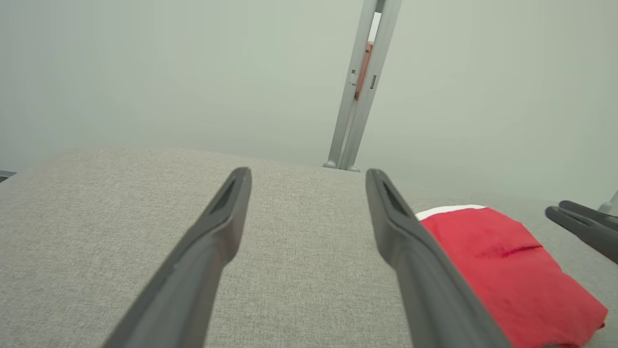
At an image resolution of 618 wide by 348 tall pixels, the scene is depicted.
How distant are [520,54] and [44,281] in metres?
0.989

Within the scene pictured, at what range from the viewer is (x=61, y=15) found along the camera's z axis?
2.025ft

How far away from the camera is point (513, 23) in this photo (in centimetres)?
68.4

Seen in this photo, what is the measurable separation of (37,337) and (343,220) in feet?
0.969

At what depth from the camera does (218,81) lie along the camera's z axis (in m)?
0.717

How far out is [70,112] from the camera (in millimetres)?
726

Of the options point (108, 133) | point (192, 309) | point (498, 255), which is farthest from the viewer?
point (108, 133)

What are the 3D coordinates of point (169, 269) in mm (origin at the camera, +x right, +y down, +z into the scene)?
(-32, 22, 65)

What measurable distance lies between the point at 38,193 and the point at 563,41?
1105 mm

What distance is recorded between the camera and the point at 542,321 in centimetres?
25.0

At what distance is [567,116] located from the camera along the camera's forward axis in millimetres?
811

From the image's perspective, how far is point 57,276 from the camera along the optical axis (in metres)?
0.228

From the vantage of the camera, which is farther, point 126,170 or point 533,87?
point 533,87

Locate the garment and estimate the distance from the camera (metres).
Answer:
(510, 271), 0.280 metres

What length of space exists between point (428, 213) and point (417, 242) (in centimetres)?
27.9

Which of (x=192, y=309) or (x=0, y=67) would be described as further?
(x=0, y=67)

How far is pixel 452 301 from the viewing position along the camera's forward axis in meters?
0.062

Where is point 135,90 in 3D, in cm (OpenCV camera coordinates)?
(-44.9, -21.8, 71.2)
